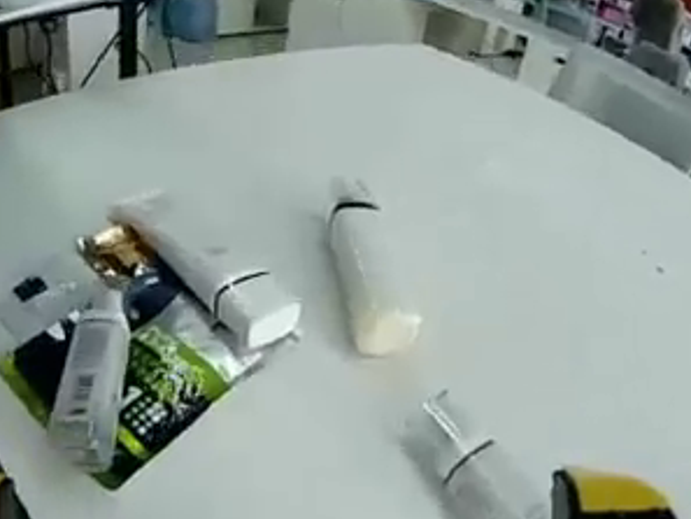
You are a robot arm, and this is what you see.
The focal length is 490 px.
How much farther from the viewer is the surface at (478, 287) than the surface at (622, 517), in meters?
About 0.312 m
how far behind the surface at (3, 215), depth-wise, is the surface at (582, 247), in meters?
About 0.152 m
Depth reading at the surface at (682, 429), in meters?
About 0.307 m
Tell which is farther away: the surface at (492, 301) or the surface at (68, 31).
The surface at (68, 31)
